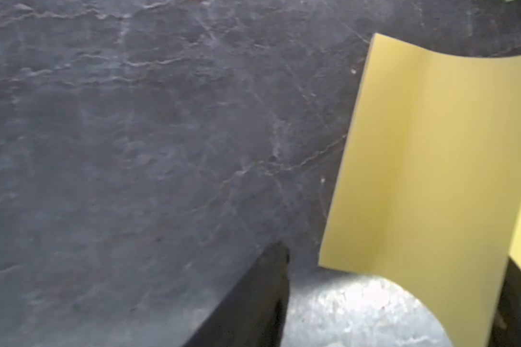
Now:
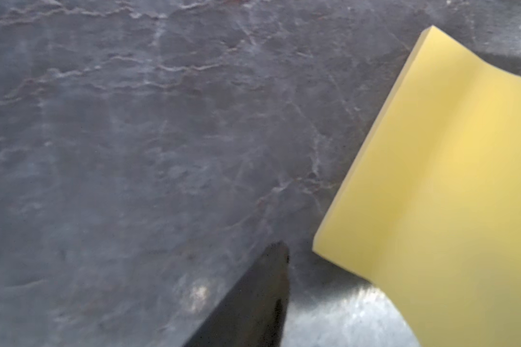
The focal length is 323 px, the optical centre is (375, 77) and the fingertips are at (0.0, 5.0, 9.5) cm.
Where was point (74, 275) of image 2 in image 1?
[49, 260]
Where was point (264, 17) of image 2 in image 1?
[222, 13]
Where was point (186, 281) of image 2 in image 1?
[155, 262]
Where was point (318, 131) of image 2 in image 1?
[277, 117]
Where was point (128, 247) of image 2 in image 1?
[99, 231]
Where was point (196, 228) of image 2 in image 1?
[164, 211]
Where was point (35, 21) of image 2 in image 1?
[8, 25]
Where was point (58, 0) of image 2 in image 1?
[29, 5]
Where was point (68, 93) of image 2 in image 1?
[40, 89]
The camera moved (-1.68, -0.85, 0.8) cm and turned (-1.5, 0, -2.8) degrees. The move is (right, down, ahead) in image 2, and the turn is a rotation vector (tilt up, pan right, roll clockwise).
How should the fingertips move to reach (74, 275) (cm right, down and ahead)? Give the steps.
In image 1: (49, 260)
Lens distortion: small
Corrected for the turn = (49, 260) rotated by (1.5, 0, 2.8) degrees = (45, 233)
Shift in y = 233 − 275 = -42 px
Pixels from centre = 233 − 77 = 156 px
Depth = (focal length × move down − pixels from centre × move ahead) / shift = (323 × (-0.85) − 156 × 0.8) / (-42) = (-274.55 − 124.8) / (-42) = -399.35 / (-42) = 9.5 cm
Right of the camera ≈ -8.9 cm
Down from the camera ≈ 5.5 cm
Offset = (right, down, depth) − fingertips = (-8.9, 5.5, 9.5) − (0.0, 5.0, 9.5) = (-8.9, 0.5, 0.0) cm
Between the fingers? no
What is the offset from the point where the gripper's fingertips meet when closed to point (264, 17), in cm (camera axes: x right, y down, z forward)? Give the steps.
In image 1: (222, 13)
Lens distortion: small
Corrected for the turn = (222, 13) rotated by (1.5, 0, 2.8) degrees = (225, -3)
Shift in x = 225 − 264 = -39 px
Pixels from centre = 225 − 375 = -150 px
Depth = (focal length × move right − pixels from centre × move ahead) / shift = (323 × (-1.68) − (-150) × 0.8) / (-39) = (-542.64 − (-120)) / (-39) = -422.64 / (-39) = 10.8 cm
Right of the camera = (x − centre x) × depth / focal length = (264 − 375) × 10.8 / 323 = -3.7 cm
Down from the camera = (y − centre y) × depth / focal length = (17 − 77) × 10.8 / 323 = -2.0 cm
Offset = (right, down, depth) − fingertips = (-3.7, -2.0, 10.8) − (0.0, 5.0, 9.5) = (-3.7, -7.0, 1.3) cm
Between the fingers? no
